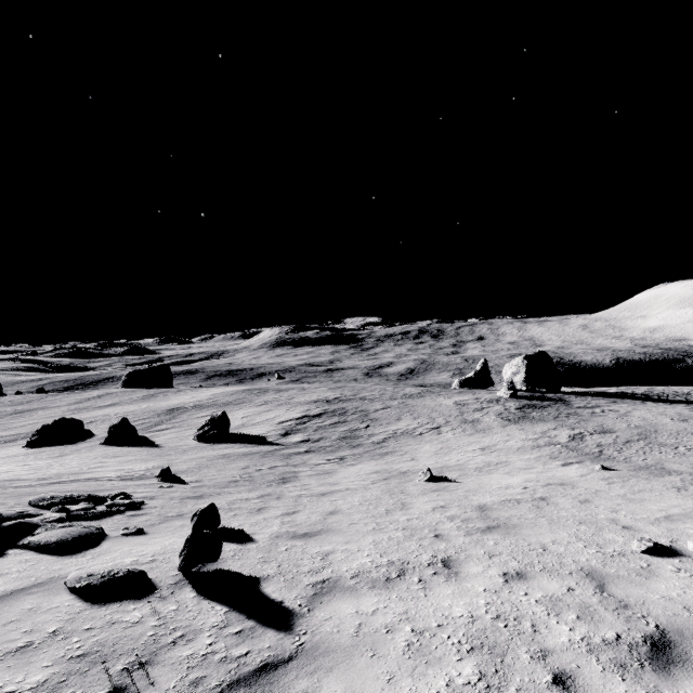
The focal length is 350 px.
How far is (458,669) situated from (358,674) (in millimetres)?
987

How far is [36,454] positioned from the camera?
1088 inches

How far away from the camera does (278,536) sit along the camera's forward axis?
7465 millimetres

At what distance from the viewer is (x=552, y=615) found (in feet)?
14.1

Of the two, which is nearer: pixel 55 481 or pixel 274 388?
pixel 55 481

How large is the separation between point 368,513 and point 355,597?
439cm

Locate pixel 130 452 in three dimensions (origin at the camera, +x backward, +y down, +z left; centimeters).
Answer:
(-2394, 729, 1492)

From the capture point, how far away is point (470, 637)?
3.94m

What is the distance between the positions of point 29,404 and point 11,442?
41377mm

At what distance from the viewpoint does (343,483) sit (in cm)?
1371

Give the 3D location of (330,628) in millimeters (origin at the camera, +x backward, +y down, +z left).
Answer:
(-4191, 3412, 190)

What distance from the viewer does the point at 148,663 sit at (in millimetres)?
3545

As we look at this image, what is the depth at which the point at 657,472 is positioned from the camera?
41.2 feet

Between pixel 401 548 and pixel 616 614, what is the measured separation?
3.40 meters

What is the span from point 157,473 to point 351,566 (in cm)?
1221

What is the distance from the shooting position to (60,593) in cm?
477

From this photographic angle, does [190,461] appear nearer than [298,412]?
Yes

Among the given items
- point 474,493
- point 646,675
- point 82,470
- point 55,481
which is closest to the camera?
point 646,675

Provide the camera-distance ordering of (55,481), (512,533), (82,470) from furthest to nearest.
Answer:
(82,470), (55,481), (512,533)

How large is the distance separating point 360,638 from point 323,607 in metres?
0.85

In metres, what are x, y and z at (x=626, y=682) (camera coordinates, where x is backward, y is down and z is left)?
(-3.19, 3.10, -2.58)

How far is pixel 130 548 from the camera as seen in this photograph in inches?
265

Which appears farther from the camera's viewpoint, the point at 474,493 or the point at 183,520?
the point at 474,493
